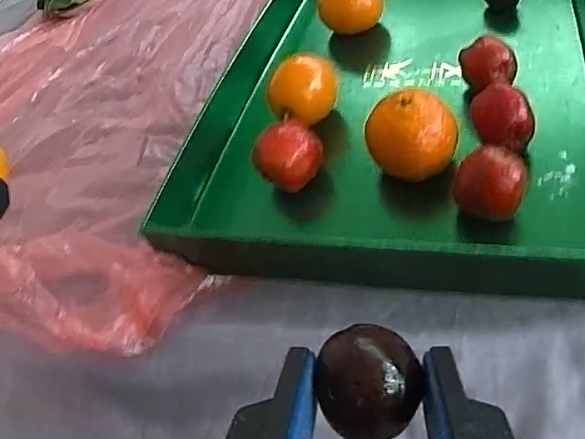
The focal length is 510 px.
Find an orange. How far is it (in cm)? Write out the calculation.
Position in the image: (413, 127)
Opposite edges: (378, 102), (444, 168)
Apparent size = √((444 - 378)² + (168 - 102)²) = 93 px
True size ≈ 4.4 cm
Distance from the camera = focal length × true size / apparent size = 510 × 4.4 / 93 = 24.1 cm
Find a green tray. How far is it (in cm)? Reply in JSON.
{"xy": [310, 239], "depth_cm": 20.6}
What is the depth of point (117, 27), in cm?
46.1
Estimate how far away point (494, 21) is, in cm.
32.1
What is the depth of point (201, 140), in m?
0.273
